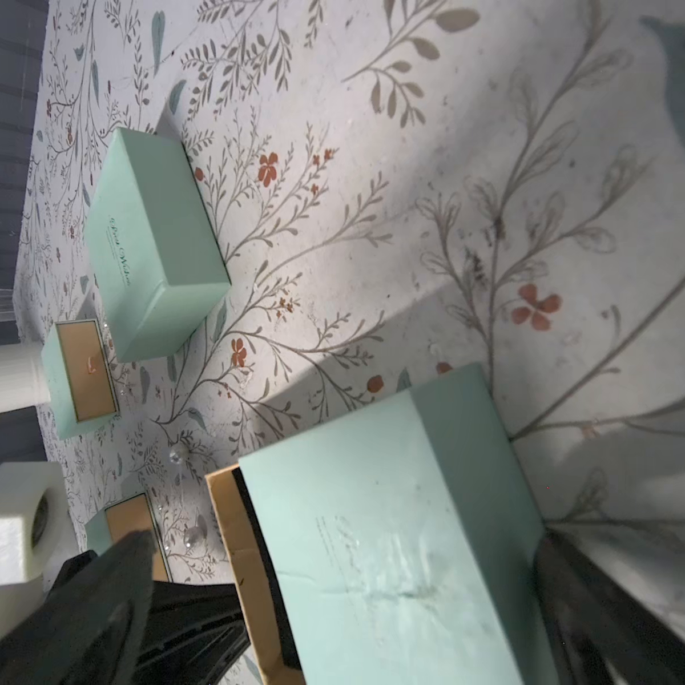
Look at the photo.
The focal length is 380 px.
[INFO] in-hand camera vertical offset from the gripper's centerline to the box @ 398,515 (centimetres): up by 1
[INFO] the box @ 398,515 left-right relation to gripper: right
